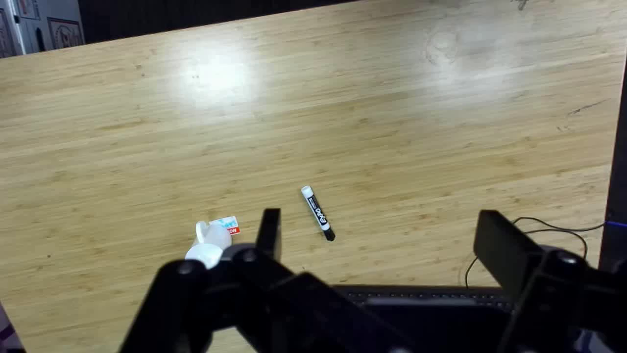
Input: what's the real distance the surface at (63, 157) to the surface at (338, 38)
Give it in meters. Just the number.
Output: 0.505
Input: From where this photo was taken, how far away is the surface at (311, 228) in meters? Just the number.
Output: 0.695
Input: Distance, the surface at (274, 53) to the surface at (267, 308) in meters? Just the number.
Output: 0.544
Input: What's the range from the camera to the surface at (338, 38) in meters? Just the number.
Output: 0.586
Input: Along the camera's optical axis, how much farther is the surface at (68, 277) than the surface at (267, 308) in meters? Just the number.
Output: 0.593
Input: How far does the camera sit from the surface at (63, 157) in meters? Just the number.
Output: 0.614
